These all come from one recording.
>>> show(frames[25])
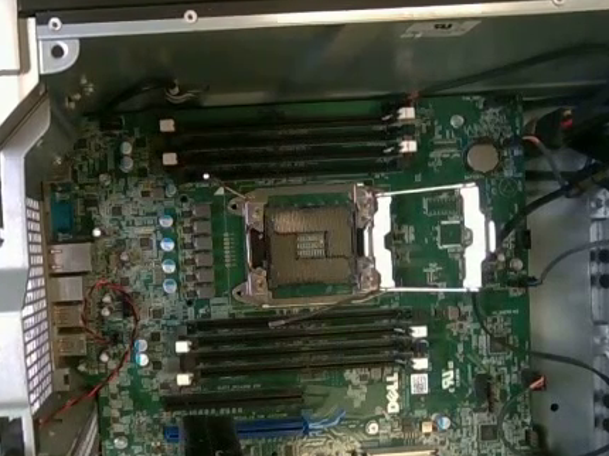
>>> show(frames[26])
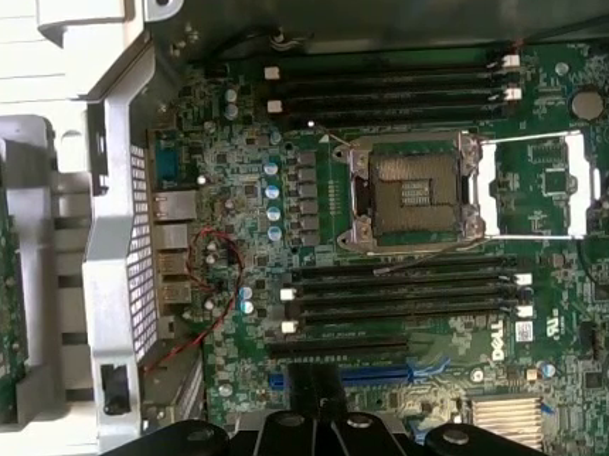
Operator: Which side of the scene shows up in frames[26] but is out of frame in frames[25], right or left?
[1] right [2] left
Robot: [2] left
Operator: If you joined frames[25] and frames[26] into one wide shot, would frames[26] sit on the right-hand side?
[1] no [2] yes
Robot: [1] no
